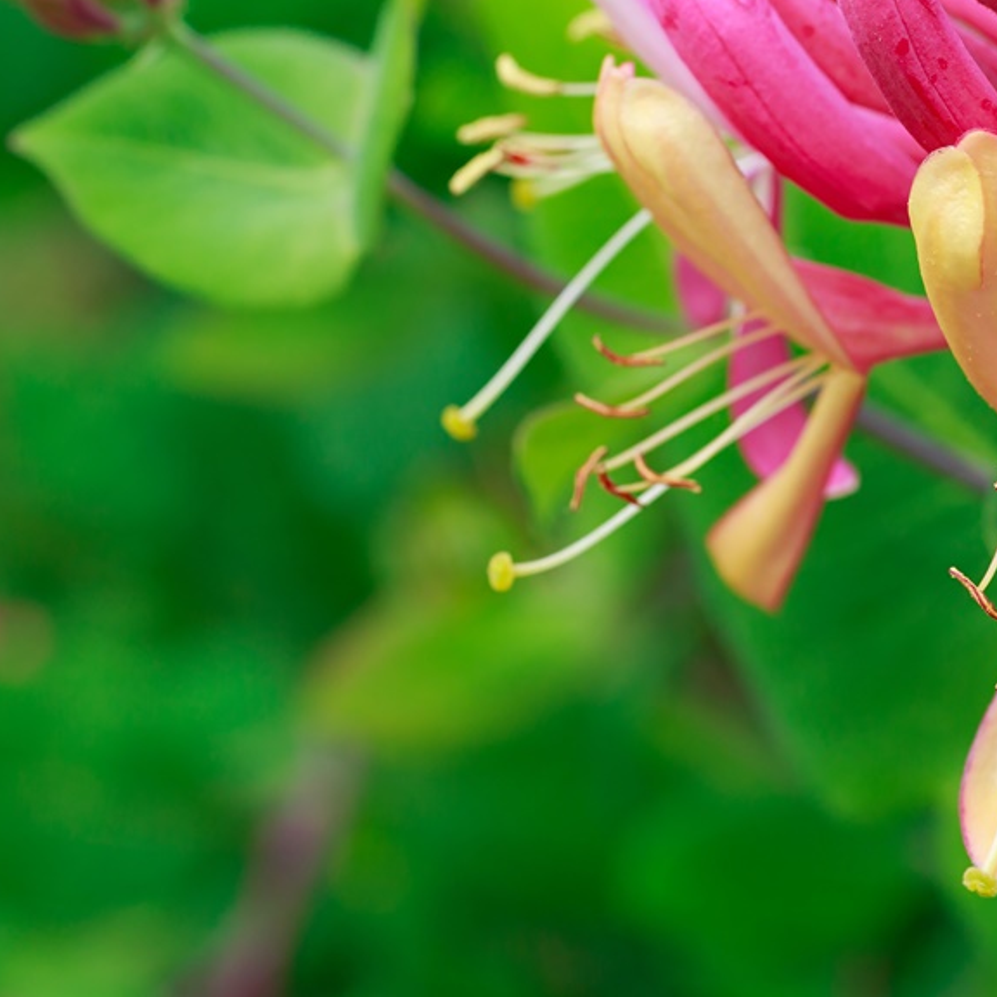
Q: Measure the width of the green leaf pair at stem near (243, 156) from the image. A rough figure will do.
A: Something like 15 millimeters.
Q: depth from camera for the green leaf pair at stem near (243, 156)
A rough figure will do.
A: It's roughly 146 millimeters from the lens.
